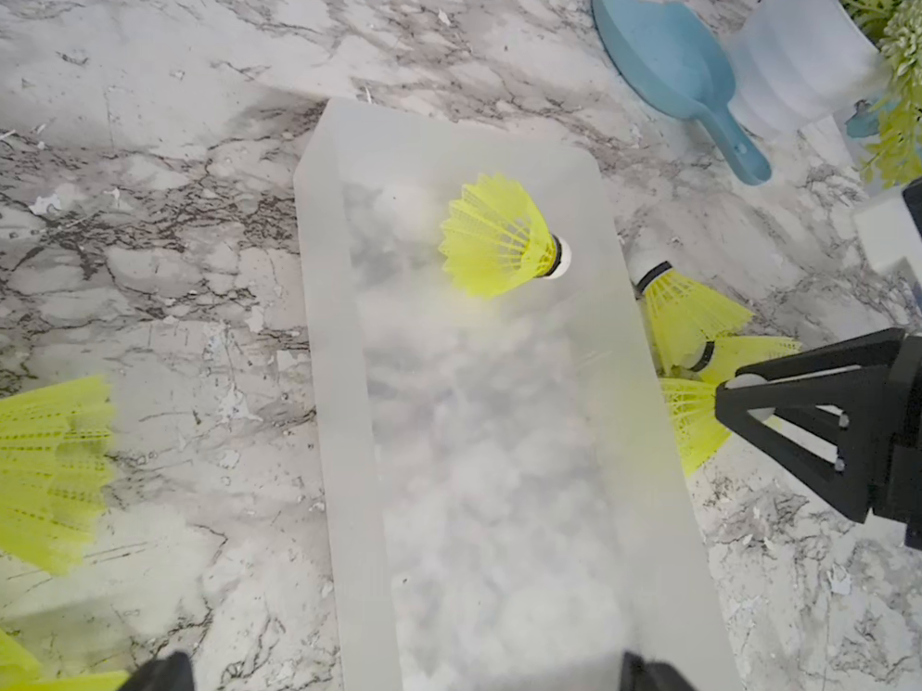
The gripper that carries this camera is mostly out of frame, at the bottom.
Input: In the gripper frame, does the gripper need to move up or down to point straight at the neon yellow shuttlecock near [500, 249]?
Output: Down.
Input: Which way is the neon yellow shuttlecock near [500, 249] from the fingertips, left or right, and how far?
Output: 5.3 cm to the right.
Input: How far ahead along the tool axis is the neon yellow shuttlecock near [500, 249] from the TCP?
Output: Approx. 25.3 cm.
